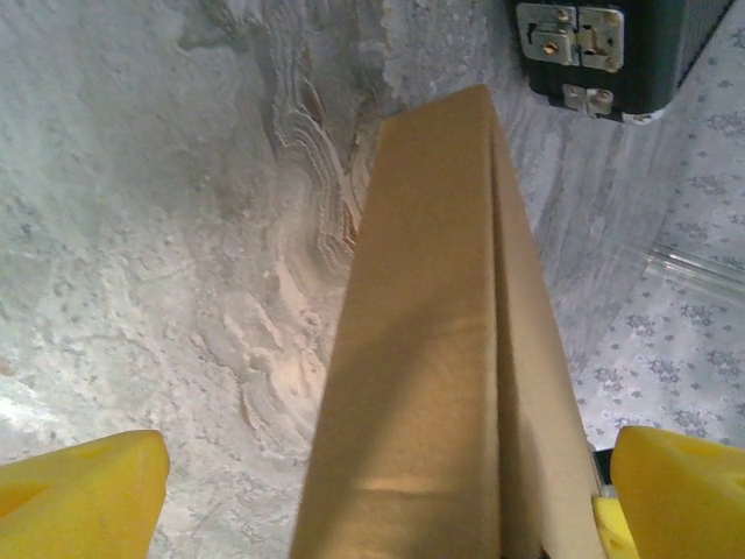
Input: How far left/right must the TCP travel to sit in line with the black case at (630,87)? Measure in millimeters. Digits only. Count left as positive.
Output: -97
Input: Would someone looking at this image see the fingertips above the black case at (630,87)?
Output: no
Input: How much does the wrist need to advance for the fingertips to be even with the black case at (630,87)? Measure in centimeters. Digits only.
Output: 12.7
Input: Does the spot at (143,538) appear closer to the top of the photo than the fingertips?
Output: no
